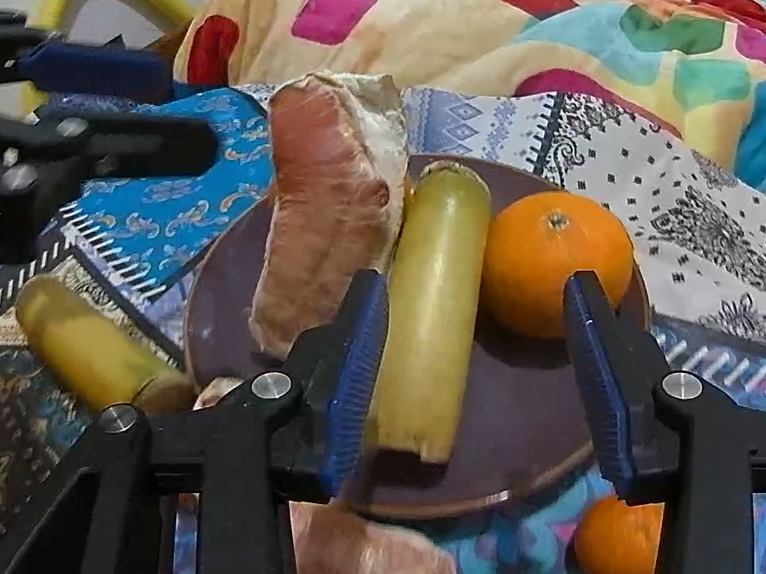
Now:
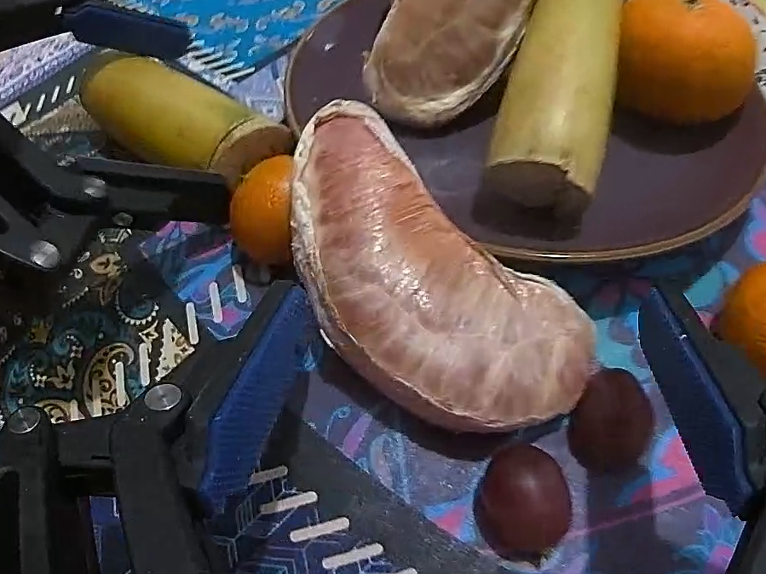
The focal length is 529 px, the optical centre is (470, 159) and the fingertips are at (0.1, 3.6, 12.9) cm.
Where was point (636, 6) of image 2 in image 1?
[501, 230]
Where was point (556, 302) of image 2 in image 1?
[414, 550]
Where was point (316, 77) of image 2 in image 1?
[210, 321]
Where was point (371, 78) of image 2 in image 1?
[256, 332]
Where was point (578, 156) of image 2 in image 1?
[431, 437]
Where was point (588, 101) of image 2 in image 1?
[439, 373]
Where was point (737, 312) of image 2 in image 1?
[585, 544]
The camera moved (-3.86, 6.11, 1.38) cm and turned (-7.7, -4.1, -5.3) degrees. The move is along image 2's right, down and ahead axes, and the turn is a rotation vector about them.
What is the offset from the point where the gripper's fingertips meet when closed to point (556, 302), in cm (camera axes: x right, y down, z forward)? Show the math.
Match in image 1: (414, 550)
Lens distortion: too large to triangulate
Depth by eye ≈ 12.6 cm
Right of the camera = (x - centre x) · depth / focal length = (556 - 470) · 12.6 / 529 = 2.0 cm
Down from the camera = (y - centre y) · depth / focal length = (302 - 159) · 12.6 / 529 = 3.4 cm
Offset = (right, down, depth) - fingertips = (2.0, 3.4, 12.6) - (0.1, 3.6, 12.9) = (1.9, -0.2, -0.3) cm
If I closed now, would that point be between the fingertips? maybe
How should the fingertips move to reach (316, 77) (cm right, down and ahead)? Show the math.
Match in image 1: (210, 321)
Lens distortion: too large to triangulate
Depth by eye ≈ 19.8 cm
Right of the camera ≈ -6.0 cm
Down from the camera ≈ -3.2 cm
Offset = (right, down, depth) - fingertips = (-6.0, -3.2, 19.8) - (0.1, 3.6, 12.9) = (-6.1, -6.8, 6.9) cm
If I closed now, would that point be between the fingertips? no
